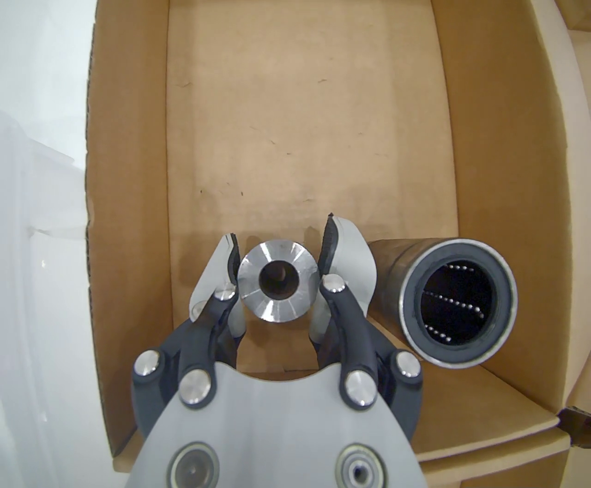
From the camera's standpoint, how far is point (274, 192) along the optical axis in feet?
0.489

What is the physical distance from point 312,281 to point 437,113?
15.4 centimetres

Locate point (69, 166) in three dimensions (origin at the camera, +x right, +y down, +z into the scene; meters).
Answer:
(-0.084, -0.027, 0.080)

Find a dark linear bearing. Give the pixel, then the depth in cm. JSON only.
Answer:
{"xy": [455, 302], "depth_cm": 9.9}

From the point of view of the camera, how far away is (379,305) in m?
0.097

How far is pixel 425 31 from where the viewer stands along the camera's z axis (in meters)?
0.151

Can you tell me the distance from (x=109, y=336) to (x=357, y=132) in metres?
0.179

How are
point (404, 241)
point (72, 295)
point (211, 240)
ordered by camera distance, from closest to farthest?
point (72, 295)
point (404, 241)
point (211, 240)

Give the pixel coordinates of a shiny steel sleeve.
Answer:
(278, 287)

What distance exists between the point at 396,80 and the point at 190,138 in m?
0.152

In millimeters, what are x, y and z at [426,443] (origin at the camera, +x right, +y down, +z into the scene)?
(61, 92, 89)

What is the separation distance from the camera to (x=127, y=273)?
0.343ft

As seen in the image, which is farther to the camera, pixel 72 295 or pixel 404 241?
pixel 404 241

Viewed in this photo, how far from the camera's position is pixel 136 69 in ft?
0.378

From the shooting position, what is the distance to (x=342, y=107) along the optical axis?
0.491 feet

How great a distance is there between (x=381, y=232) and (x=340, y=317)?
0.091 meters

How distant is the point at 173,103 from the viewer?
0.485ft

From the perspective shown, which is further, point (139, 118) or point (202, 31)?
point (202, 31)

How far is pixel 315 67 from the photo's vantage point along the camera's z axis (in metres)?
0.149
